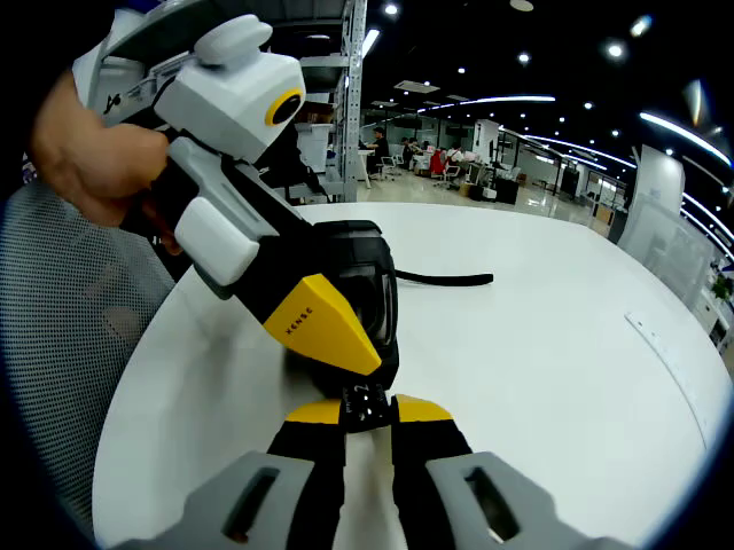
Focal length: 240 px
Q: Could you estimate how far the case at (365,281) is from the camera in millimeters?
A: Approximately 108 millimetres.
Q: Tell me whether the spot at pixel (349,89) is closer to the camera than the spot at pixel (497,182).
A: Yes.
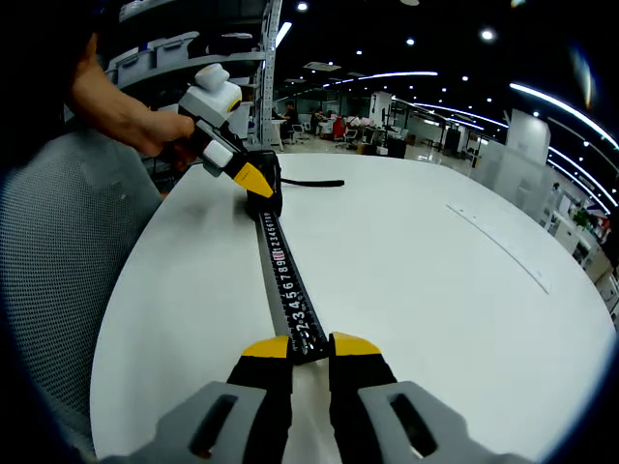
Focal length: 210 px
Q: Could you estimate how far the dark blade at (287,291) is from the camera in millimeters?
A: Approximately 152 millimetres.
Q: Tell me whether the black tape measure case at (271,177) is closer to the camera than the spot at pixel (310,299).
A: No.
